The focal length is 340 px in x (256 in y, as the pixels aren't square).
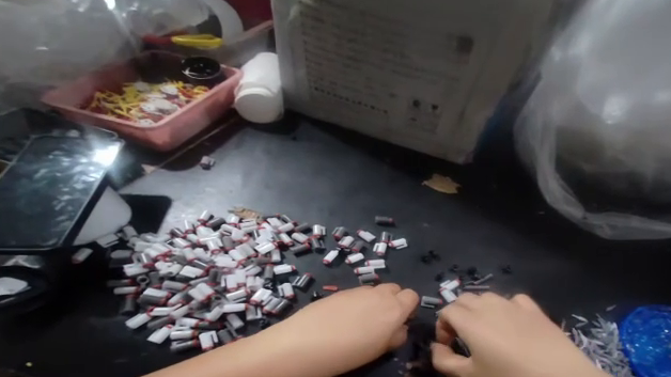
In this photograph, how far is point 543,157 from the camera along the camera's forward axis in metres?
0.347

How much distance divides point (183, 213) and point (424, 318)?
289 mm

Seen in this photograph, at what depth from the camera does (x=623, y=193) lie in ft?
1.291

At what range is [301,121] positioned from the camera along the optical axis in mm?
551

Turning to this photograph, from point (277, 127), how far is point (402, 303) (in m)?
0.393

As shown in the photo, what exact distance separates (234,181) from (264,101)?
16.5cm

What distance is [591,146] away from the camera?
0.375 m

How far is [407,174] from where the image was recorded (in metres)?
0.465

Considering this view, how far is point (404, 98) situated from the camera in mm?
436

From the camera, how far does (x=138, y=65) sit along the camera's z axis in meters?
0.560

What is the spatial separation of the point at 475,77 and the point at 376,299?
315mm

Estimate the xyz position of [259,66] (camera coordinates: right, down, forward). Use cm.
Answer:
(-9.7, -22.1, 56.4)

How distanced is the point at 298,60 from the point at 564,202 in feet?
1.278

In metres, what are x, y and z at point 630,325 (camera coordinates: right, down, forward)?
(0.292, 0.179, 0.268)

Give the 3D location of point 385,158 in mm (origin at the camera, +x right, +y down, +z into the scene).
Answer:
(71, -53, 494)

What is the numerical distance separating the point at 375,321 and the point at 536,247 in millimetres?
264

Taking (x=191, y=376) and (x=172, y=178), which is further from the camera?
(x=172, y=178)

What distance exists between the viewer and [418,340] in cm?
26.8

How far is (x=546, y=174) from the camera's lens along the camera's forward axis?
35.4cm
